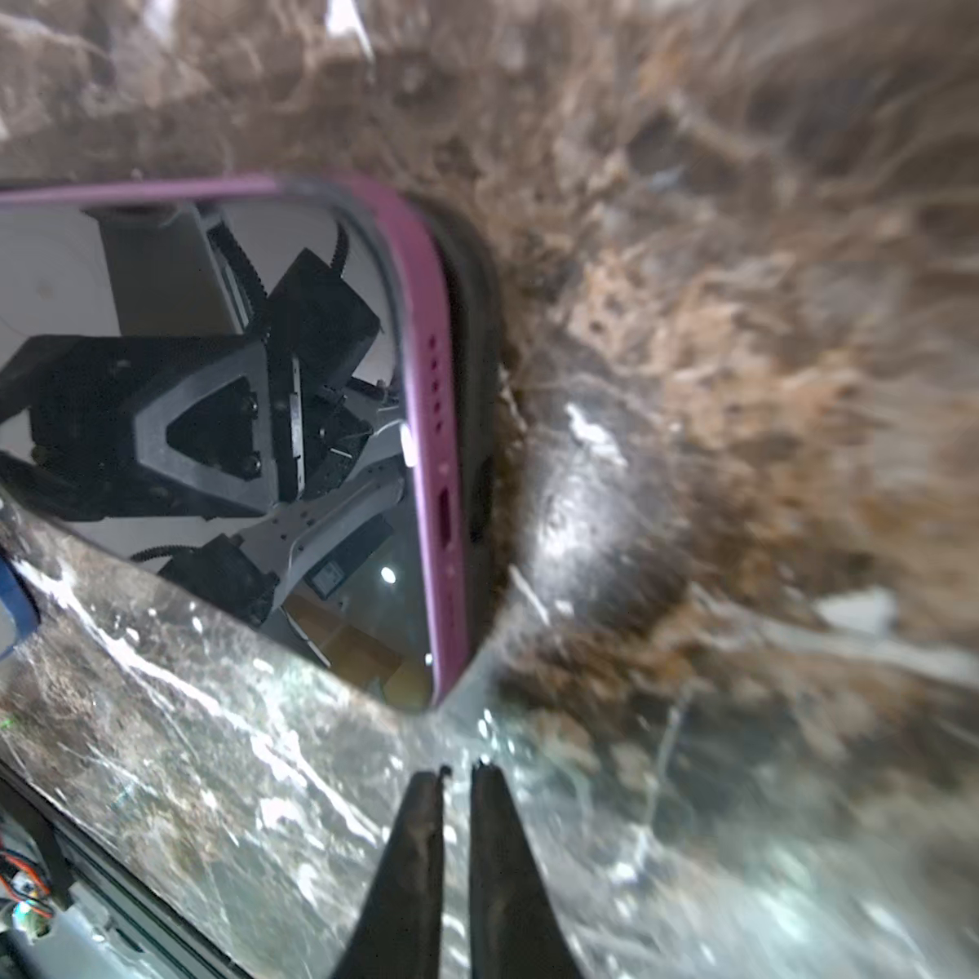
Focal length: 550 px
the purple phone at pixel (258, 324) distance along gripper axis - 1.7 cm
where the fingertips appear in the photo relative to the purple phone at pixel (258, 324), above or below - below
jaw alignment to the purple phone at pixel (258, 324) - 2.7 cm to the left and 7.2 cm up
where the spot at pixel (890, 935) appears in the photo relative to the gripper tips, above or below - below
